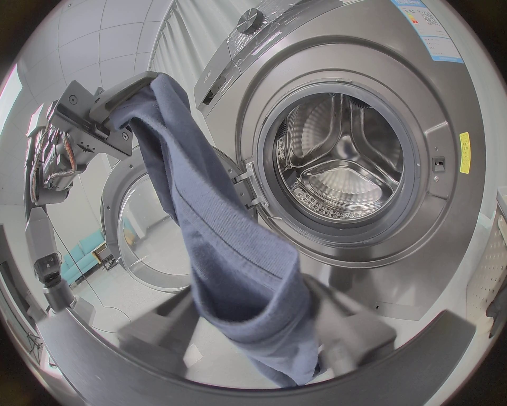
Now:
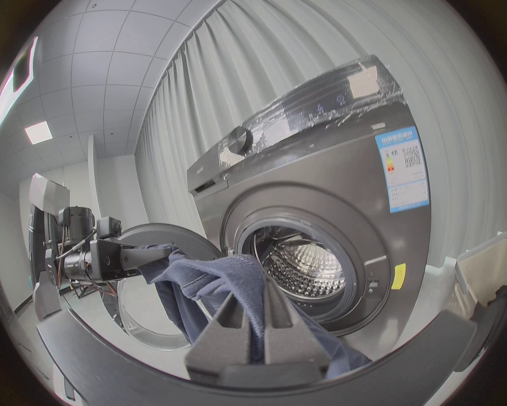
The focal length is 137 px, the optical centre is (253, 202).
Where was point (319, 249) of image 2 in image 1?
[350, 173]
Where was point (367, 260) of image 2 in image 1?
[426, 128]
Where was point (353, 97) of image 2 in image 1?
out of view
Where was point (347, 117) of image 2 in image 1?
out of view
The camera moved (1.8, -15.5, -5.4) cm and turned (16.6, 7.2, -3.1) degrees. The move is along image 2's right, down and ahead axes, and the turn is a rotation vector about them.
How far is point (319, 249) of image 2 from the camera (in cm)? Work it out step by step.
In image 1: (350, 173)
Lens distortion: too large to triangulate
Depth ≈ 53.9 cm
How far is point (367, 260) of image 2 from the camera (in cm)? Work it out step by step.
In image 1: (426, 128)
Lens distortion: too large to triangulate
Depth ≈ 18.6 cm
